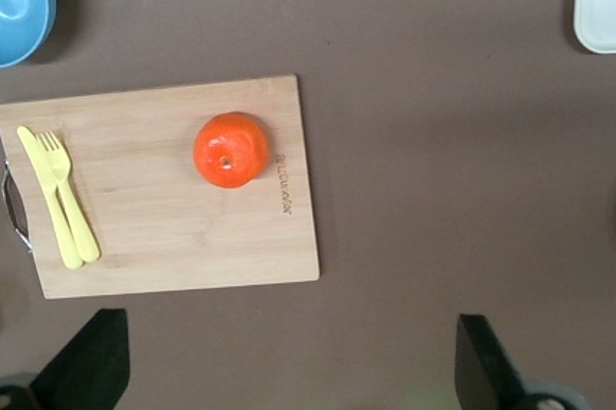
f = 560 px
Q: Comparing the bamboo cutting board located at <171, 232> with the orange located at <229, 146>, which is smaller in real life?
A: The orange.
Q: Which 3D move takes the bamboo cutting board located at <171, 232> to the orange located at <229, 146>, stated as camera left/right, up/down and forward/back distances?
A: Right 8.2 centimetres / up 10.0 centimetres / back 9.2 centimetres.
